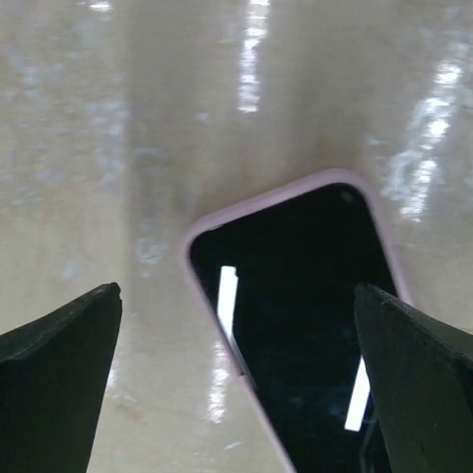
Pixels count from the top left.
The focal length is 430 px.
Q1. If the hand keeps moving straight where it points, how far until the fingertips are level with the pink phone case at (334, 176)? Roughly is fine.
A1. around 41 millimetres

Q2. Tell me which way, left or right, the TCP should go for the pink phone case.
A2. right

